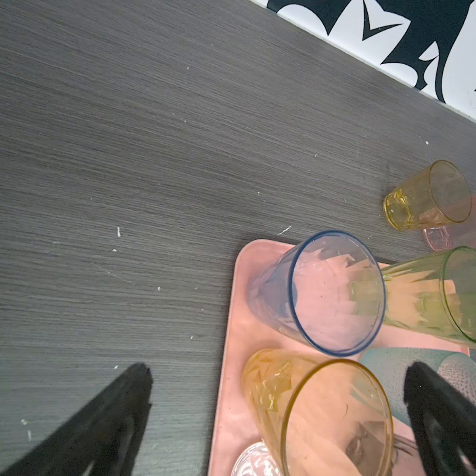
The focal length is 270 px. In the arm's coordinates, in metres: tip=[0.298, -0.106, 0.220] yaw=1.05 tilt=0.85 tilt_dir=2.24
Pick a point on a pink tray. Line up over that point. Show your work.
Pink tray: at (251, 336)
Spot straight below the gripper: (195, 340)
Offset right in the picture ≈ 0.060 m
Offset up in the picture ≈ 0.002 m
Picture right, in the arm's axes = (cos(yaw), sin(yaw)) = (cos(1.05), sin(1.05)) = (0.498, 0.867)
Picture up, in the arm's axes = (-sin(yaw), cos(yaw)) = (-0.867, 0.498)
Move = offset right × picture right + offset up × picture up = 0.060 × (0.498, 0.867) + 0.002 × (-0.867, 0.498) = (0.028, 0.053) m
Target = tip + move = (0.298, -0.106) + (0.028, 0.053) = (0.326, -0.053) m
Length of the move = √(0.028² + 0.053²) = 0.060 m
Lined up to begin with (within 0.02 m)? 0.060 ≥ 0.02, so no
